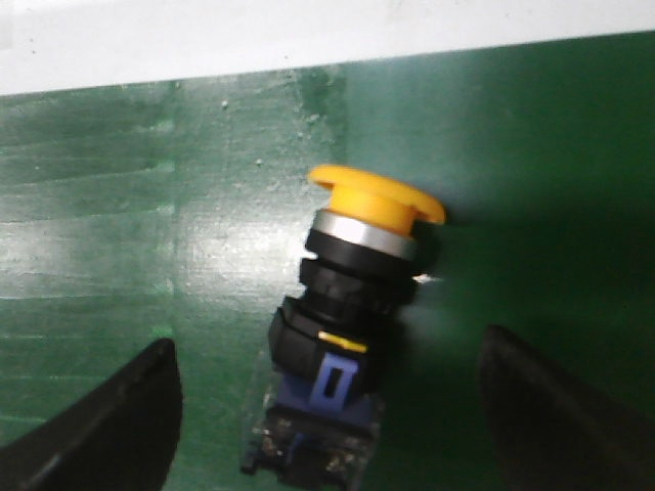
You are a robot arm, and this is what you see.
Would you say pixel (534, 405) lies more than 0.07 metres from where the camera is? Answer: Yep.
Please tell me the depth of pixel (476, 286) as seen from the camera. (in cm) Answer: 13.5 centimetres.
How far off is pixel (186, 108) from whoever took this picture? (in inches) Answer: 6.2 inches.
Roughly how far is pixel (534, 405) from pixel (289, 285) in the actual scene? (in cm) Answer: 7.7 centimetres.
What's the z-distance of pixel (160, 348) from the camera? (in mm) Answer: 107 millimetres.
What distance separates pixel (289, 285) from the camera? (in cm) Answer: 14.8 centimetres.
